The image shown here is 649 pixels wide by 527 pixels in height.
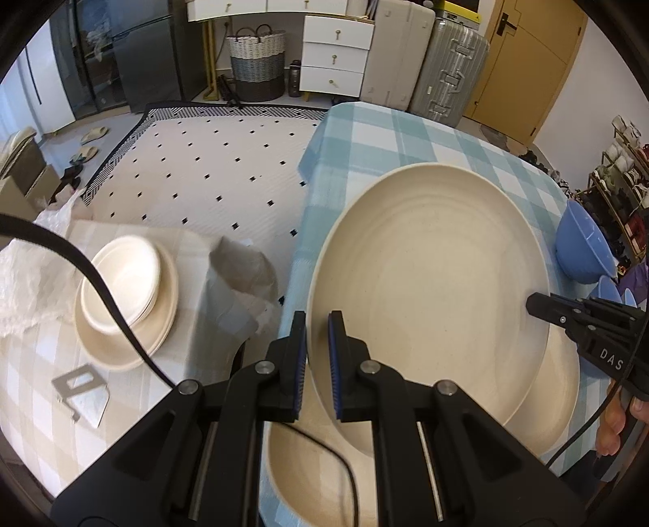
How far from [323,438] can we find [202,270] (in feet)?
1.02

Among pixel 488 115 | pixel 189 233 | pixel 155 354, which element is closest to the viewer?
pixel 155 354

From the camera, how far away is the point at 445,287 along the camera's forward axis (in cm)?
17.3

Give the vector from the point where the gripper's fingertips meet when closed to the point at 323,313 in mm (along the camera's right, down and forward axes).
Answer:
(3, -2, 6)

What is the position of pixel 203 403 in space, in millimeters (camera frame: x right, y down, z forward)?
(-37, 47, 63)

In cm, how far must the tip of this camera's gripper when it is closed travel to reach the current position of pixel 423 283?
8.9

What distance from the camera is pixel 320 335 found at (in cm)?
13.0

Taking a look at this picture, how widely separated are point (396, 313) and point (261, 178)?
3.509 feet

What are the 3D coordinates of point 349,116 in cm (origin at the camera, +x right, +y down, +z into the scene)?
(6.7, -30.1, 47.8)

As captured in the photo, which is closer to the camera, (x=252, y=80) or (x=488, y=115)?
(x=252, y=80)

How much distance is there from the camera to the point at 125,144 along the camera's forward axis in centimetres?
122.7

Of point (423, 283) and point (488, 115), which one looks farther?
point (488, 115)

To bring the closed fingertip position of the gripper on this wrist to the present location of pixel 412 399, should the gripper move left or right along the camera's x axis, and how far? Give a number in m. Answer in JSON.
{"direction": "right", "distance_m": 0.031}

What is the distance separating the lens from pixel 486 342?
16.2cm

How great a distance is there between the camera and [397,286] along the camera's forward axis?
0.548ft

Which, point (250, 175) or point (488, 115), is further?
point (488, 115)

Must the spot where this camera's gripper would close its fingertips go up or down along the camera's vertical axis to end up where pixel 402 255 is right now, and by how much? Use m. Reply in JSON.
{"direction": "up", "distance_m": 0.035}

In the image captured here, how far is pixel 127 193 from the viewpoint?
3.272 feet

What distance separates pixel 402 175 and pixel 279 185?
1.00 m

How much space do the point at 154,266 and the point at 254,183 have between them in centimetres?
85.9

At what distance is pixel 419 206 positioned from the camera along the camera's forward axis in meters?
0.17

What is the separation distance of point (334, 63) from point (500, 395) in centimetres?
174.8

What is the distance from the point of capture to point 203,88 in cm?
161.3

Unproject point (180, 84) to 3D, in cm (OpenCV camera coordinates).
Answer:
(-102.5, -127.1, 132.1)

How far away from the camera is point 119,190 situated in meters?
1.00

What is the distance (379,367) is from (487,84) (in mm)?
2708

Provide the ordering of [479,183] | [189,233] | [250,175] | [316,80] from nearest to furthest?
1. [479,183]
2. [189,233]
3. [250,175]
4. [316,80]
